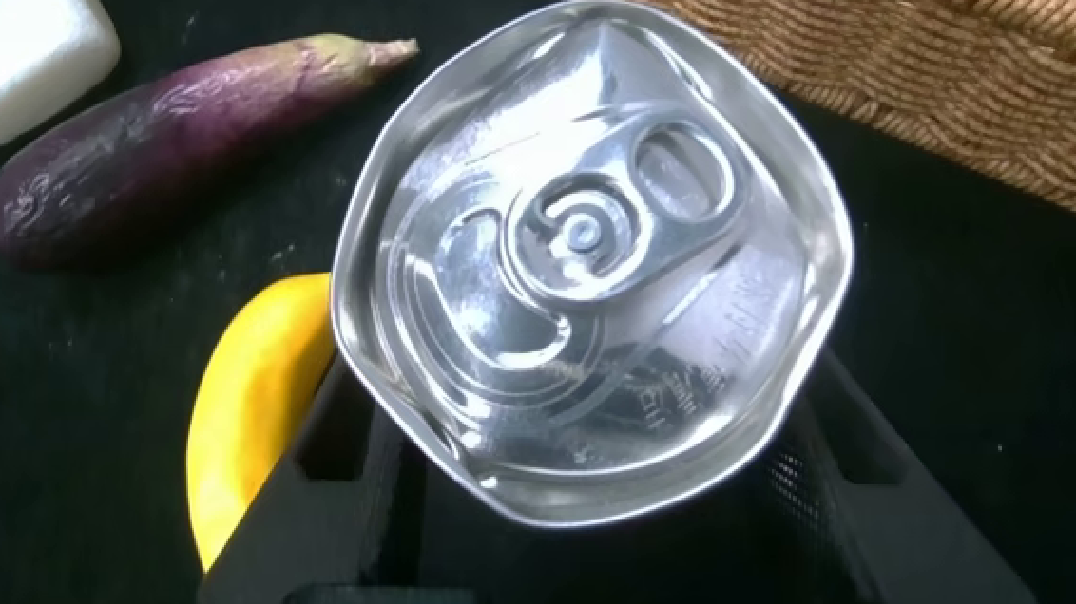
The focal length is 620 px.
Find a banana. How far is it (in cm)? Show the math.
Position in the image: (270, 359)
Opposite edges: (190, 519), (313, 275)
Size in the image = √((313 − 190)² + (519 − 275)²) = 273 px
Real size ≈ 8.5 cm
Distance = focal length × real size / size in the image = 620 × 8.5 / 273 = 19.3 cm
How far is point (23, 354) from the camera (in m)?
0.247
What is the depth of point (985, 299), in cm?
19.1
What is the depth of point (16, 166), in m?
0.227
